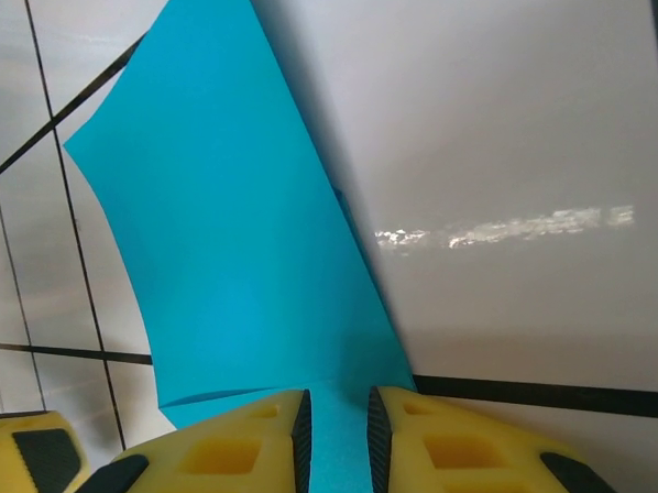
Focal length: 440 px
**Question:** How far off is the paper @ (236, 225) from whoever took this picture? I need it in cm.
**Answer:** I'd say 11.1 cm.

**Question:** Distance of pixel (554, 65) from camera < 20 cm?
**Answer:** Yes

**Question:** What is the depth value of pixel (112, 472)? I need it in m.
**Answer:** Pixel (112, 472) sits about 0.061 m away.

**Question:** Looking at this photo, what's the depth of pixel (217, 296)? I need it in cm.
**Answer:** Pixel (217, 296) sits about 12.2 cm away.

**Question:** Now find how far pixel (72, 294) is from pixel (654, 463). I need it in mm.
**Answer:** The distance is about 213 mm.

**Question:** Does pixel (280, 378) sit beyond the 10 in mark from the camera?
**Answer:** No

